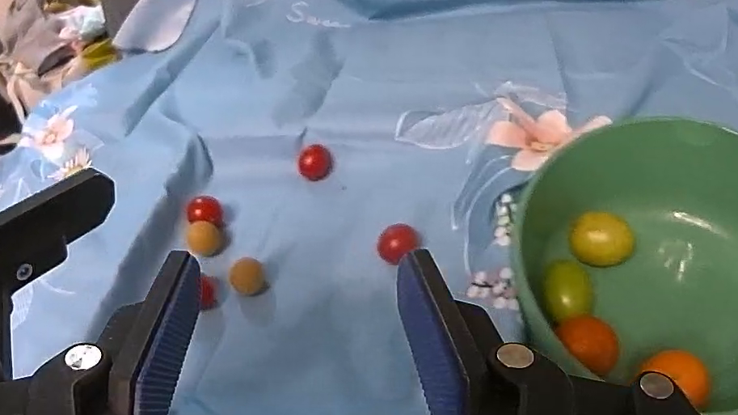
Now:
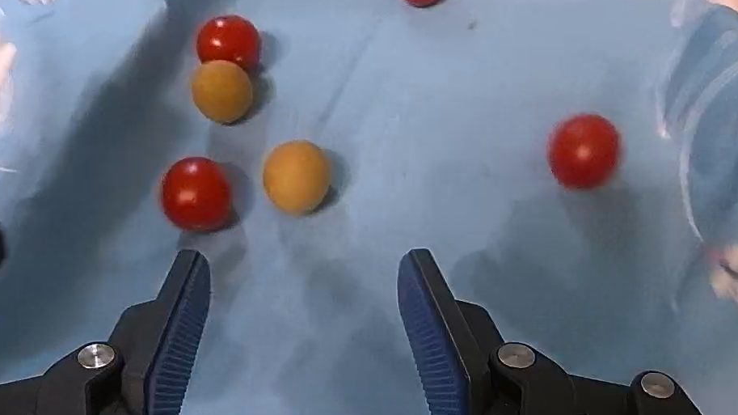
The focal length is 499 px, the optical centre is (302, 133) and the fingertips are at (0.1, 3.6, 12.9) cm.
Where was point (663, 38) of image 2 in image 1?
[458, 173]
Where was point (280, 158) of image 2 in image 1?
[239, 266]
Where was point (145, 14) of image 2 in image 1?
[152, 198]
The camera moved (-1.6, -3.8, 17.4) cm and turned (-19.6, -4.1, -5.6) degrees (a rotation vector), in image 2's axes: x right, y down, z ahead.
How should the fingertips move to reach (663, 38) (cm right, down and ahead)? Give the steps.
Same point in image 1: (458, 173)
Lens distortion: too large to triangulate
Estimated depth ≈ 18.4 cm
Right of the camera ≈ 16.7 cm
Down from the camera ≈ -4.4 cm
Offset = (right, down, depth) - fingertips = (16.7, -4.4, 18.4) - (0.1, 3.6, 12.9) = (16.6, -8.0, 5.5) cm
Between the fingers? no
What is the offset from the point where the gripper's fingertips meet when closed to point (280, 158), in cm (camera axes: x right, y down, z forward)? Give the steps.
Same point in image 1: (239, 266)
Lens distortion: too large to triangulate
Estimated depth ≈ 18.3 cm
Right of the camera = (x - centre x) * depth / focal length = (280 - 302) * 18.3 / 499 = -0.8 cm
Down from the camera = (y - centre y) * depth / focal length = (158 - 133) * 18.3 / 499 = 0.9 cm
Offset = (right, down, depth) - fingertips = (-0.8, 0.9, 18.3) - (0.1, 3.6, 12.9) = (-0.9, -2.7, 5.4) cm
Between the fingers? no
